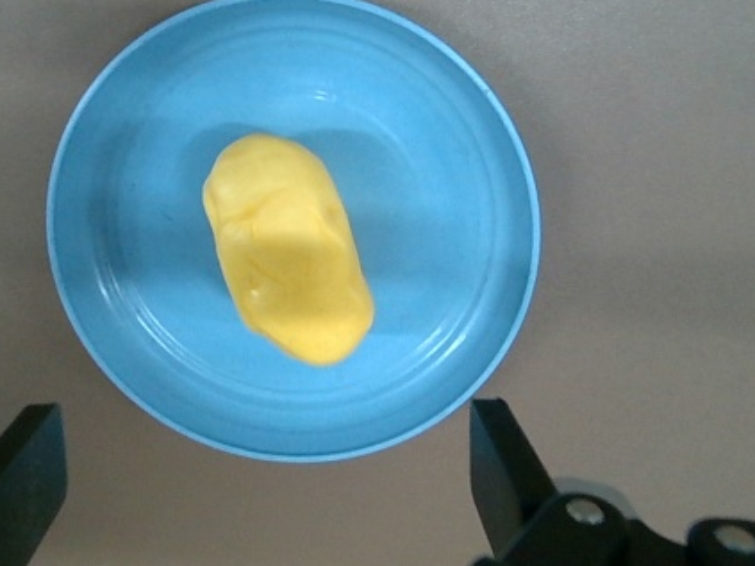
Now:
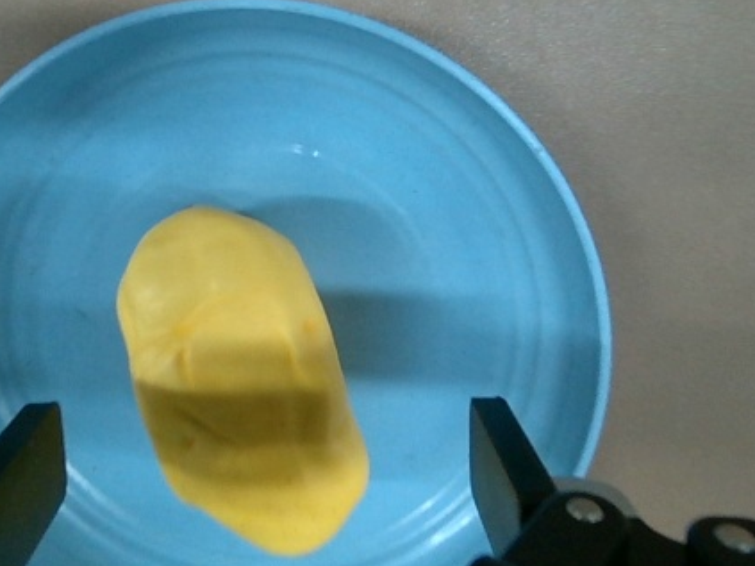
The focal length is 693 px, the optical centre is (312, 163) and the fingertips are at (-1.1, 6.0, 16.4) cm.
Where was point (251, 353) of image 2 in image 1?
[296, 226]
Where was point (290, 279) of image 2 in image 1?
[320, 180]
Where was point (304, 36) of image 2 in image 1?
[325, 16]
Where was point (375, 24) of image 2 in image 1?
[375, 7]
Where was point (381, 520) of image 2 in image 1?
[384, 362]
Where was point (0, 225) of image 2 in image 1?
[111, 155]
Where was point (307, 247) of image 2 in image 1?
[330, 163]
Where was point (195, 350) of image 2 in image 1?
[259, 224]
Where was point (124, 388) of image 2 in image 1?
[199, 268]
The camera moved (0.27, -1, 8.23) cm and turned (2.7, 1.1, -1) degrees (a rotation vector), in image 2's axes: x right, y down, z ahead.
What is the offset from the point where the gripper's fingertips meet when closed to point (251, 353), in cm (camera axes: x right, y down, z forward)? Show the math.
Same point in image 1: (296, 226)
Lens distortion: small
With the camera's turn undone = (296, 226) rotated by (-2.7, -1.1, 1) degrees = (281, 259)
Shift in y = 259 - 353 = -94 px
Pixels from centre = 259 - 163 = 96 px
Depth = (focal length * move down - pixels from centre * move ahead) / shift = (693 * (-1) - 96 * 8.23) / (-94) = (-693 - 790.08) / (-94) = -1483.08 / (-94) = 15.8 cm
Right of the camera = (x - centre x) * depth / focal length = (251 - 312) * 15.8 / 693 = -1.4 cm
Down from the camera = (y - centre y) * depth / focal length = (353 - 163) * 15.8 / 693 = 4.3 cm
From the fingertips = (right, down, depth) - fingertips = (-1.4, 4.3, 15.8) - (-1.1, 6.0, 16.4) = (-0.3, -1.7, -0.6) cm
Is that point where the fingertips would close? maybe
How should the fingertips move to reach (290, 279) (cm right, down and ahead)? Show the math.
Same point in image 1: (320, 180)
Lens distortion: small
With the camera's turn undone = (320, 180) rotated by (-2.7, -1.1, 1) degrees = (306, 213)
Shift in y = 213 - 279 = -66 px
Pixels from centre = 213 - 163 = 50 px
Depth = (focal length * move down - pixels from centre * move ahead) / shift = (693 * (-1) - 50 * 8.23) / (-66) = (-693 - 411.5) / (-66) = -1104.5 / (-66) = 16.7 cm
Right of the camera = (x - centre x) * depth / focal length = (290 - 312) * 16.7 / 693 = -0.5 cm
Down from the camera = (y - centre y) * depth / focal length = (279 - 163) * 16.7 / 693 = 2.8 cm
From the fingertips = (right, down, depth) - fingertips = (-0.5, 2.8, 16.7) - (-1.1, 6.0, 16.4) = (0.6, -3.2, 0.3) cm
Is that point where the fingertips would close? no
